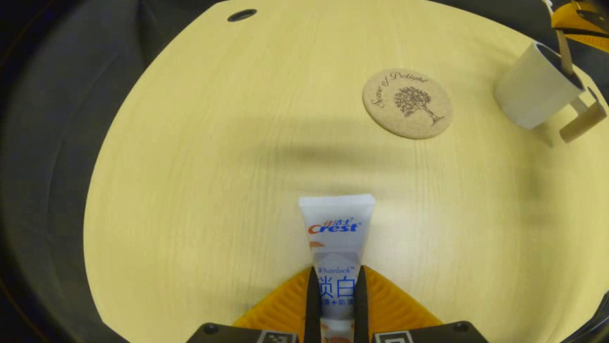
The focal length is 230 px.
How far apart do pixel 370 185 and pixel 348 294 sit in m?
0.11

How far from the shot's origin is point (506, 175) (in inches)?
6.67

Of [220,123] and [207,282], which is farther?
[220,123]

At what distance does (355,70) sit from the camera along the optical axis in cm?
23.8

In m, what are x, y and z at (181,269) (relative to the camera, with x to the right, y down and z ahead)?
(-0.128, 0.108, 0.180)

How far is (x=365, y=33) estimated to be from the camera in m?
0.27

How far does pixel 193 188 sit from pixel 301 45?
24.9 centimetres

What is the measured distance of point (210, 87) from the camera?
25.9 cm

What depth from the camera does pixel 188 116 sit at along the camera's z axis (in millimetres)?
247

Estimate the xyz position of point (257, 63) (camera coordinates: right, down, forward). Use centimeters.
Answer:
(-6.8, -16.4, 26.5)

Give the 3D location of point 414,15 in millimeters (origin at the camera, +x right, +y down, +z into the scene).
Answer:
(193, -347, 289)

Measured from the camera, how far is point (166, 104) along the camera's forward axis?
26.4 centimetres

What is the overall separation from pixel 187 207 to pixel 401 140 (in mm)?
226

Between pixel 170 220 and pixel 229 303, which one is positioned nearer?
pixel 229 303

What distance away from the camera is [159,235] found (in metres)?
0.20

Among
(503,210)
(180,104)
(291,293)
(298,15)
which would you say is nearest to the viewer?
(291,293)

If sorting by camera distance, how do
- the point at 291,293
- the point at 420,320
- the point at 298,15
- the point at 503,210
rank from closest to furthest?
the point at 420,320 → the point at 291,293 → the point at 503,210 → the point at 298,15

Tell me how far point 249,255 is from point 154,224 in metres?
0.12

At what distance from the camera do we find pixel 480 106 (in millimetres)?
203

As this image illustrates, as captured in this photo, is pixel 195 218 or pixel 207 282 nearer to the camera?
pixel 207 282

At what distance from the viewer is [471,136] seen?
0.19m

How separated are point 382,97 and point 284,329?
23.8 cm

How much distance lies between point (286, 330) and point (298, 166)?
0.15 meters
